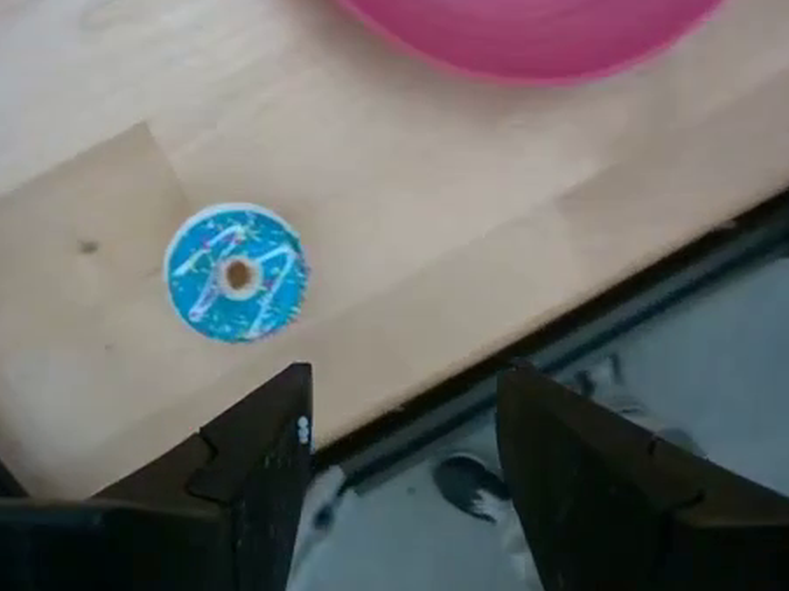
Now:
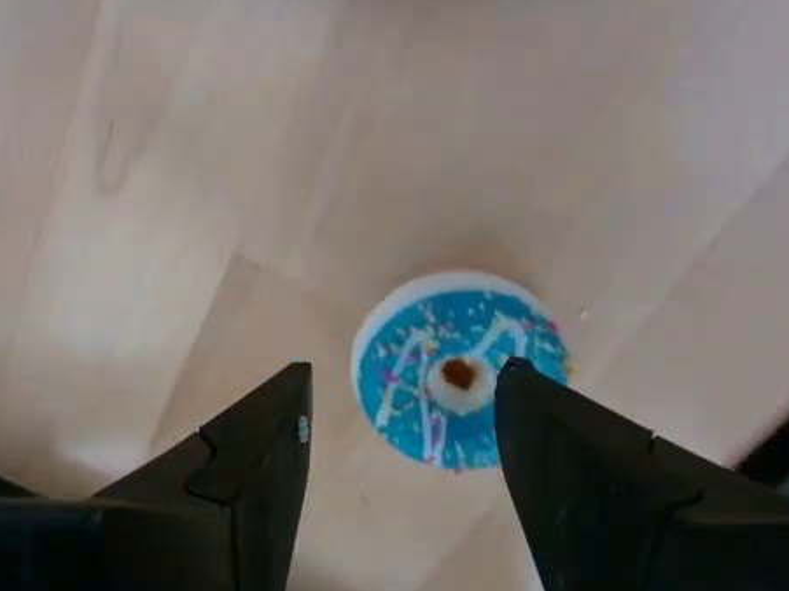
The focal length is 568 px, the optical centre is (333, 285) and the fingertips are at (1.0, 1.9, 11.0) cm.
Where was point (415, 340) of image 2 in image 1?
[233, 229]
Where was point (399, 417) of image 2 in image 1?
[195, 273]
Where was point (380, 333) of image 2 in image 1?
[216, 213]
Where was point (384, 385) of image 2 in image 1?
[196, 248]
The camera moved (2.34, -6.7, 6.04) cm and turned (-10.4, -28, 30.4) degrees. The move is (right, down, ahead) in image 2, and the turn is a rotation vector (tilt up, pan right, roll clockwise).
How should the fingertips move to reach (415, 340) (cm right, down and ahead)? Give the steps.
In image 1: (233, 229)
Lens distortion: small
Corrected for the turn = (233, 229) rotated by (10.4, 28, -30.4) degrees = (461, 109)
Parallax in y = 109 - 340 = -231 px
Pixels from centre = 109 - 285 = -176 px
Depth = (focal length * move down - pixels from centre * move ahead) / parallax = (568 * (-6.7) - (-176) * 6.04) / (-231) = (-3805.6 - (-1063.04)) / (-231) = -2742.56 / (-231) = 11.9 cm
Right of the camera = (x - centre x) * depth / focal length = (415 - 333) * 11.9 / 568 = 1.7 cm
Down from the camera = (y - centre y) * depth / focal length = (340 - 285) * 11.9 / 568 = 1.2 cm
From the fingertips = (right, down, depth) - fingertips = (1.7, 1.2, 11.9) - (1.0, 1.9, 11.0) = (0.7, -0.7, 0.9) cm
Would the fingertips close on that exact spot? maybe
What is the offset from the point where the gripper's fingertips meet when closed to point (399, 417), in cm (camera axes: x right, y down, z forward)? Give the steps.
In image 1: (195, 273)
Lens distortion: small
Corrected for the turn = (195, 273) rotated by (10.4, 28, -30.4) degrees = (451, 170)
Parallax in y = 170 - 417 = -247 px
Pixels from centre = 170 - 285 = -115 px
Depth = (focal length * move down - pixels from centre * move ahead) / parallax = (568 * (-6.7) - (-115) * 6.04) / (-247) = (-3805.6 - (-694.6)) / (-247) = -3111 / (-247) = 12.6 cm
Right of the camera = (x - centre x) * depth / focal length = (399 - 333) * 12.6 / 568 = 1.5 cm
Down from the camera = (y - centre y) * depth / focal length = (417 - 285) * 12.6 / 568 = 2.9 cm
From the fingertips = (right, down, depth) - fingertips = (1.5, 2.9, 12.6) - (1.0, 1.9, 11.0) = (0.5, 1.0, 1.6) cm
Would the fingertips close on that exact spot? maybe
